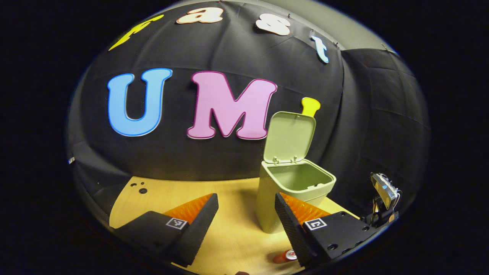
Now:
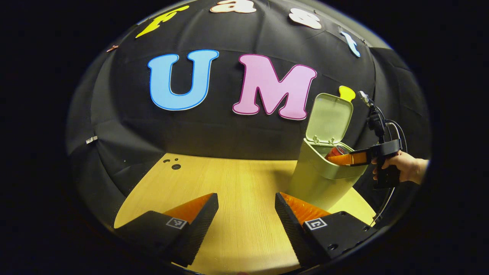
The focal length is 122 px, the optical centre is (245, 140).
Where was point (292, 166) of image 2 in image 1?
[257, 185]
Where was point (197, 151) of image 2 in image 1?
[160, 175]
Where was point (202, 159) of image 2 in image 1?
[166, 183]
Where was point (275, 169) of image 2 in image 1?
[241, 189]
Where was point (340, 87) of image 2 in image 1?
[304, 99]
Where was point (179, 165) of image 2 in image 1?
[146, 189]
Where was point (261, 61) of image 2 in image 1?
[215, 79]
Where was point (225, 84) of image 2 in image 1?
[179, 106]
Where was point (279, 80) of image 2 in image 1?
[235, 99]
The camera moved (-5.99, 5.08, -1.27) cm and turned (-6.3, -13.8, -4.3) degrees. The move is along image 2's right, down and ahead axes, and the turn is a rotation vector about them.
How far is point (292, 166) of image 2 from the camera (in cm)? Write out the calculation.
Match in image 1: (257, 185)
Lens distortion: too large to triangulate
Depth by eye ≈ 66.1 cm
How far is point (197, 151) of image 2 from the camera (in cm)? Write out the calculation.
Match in image 1: (160, 175)
Lens distortion: too large to triangulate
Depth by eye ≈ 62.4 cm
